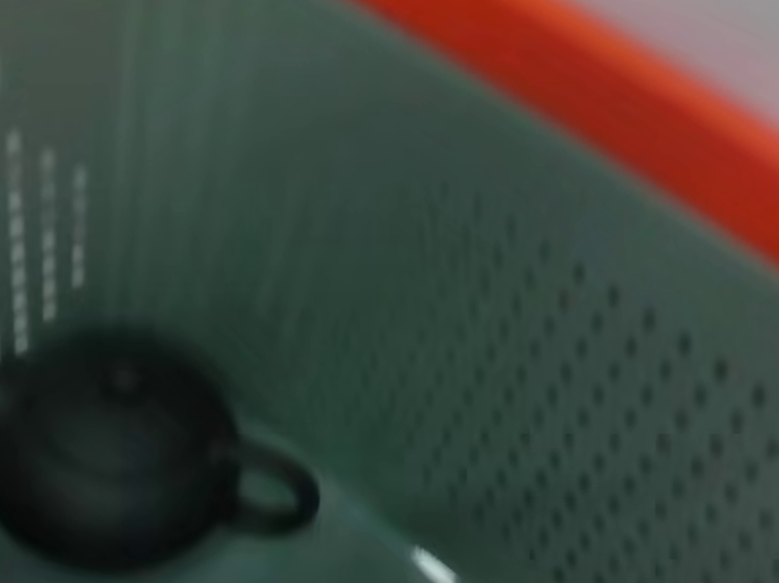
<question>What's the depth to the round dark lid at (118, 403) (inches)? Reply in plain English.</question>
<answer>In this image, the depth of the round dark lid at (118, 403) is roughly 13.6 in.</answer>
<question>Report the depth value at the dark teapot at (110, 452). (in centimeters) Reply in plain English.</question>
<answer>The distance between the lens and the dark teapot at (110, 452) is 34.2 cm.</answer>
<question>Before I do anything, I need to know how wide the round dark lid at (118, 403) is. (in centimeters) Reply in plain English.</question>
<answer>The round dark lid at (118, 403) is approximately 6.0 cm in width.</answer>
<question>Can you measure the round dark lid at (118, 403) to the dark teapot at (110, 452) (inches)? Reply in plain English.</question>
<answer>In the real scene, the round dark lid at (118, 403) and the dark teapot at (110, 452) are separated by 0.6 in, point to point.</answer>
